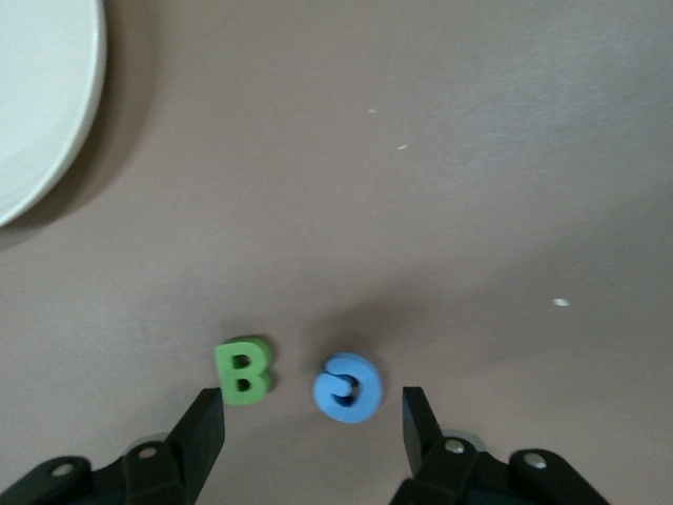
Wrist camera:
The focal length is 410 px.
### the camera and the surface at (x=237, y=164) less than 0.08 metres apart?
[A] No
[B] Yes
[A] No

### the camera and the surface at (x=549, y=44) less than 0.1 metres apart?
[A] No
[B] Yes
[A] No

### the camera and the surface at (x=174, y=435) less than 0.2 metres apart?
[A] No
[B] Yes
[B] Yes

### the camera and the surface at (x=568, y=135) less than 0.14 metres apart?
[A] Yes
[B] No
[B] No

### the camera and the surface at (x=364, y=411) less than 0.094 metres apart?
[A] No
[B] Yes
[A] No

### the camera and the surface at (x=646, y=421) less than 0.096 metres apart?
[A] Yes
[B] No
[B] No

